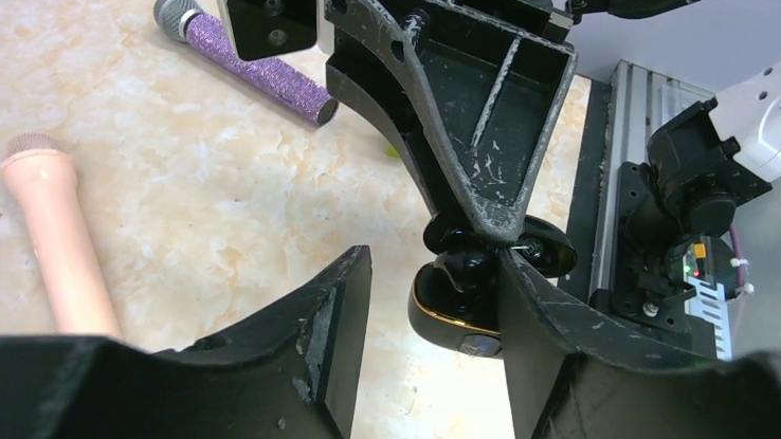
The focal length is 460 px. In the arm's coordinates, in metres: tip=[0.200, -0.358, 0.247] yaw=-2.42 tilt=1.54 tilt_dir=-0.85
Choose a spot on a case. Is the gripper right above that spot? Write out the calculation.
Case: at (452, 312)
Where the gripper would land: (381, 426)
Gap right in the image ≈ 0.009 m
Gap up in the image ≈ -0.014 m (measured parallel to the ground, though from here the point appears above the landing spot)
Image right, in the arm's axes = (cos(yaw), sin(yaw)) = (cos(-2.42), sin(-2.42)) = (-0.751, -0.661)
Image up, in the arm's axes = (-sin(yaw), cos(yaw)) = (0.661, -0.751)
Move = gap right × image right + gap up × image up = 0.009 × (-0.751, -0.661) + (-0.014) × (0.661, -0.751) = (-0.016, 0.005) m
New position = tip + move = (0.200, -0.358) + (-0.016, 0.005) = (0.184, -0.353) m
Length of the move = √((-0.016)² + 0.005²) = 0.017 m
Lined up (within 0.02 m)? 0.017 < 0.02, so yes
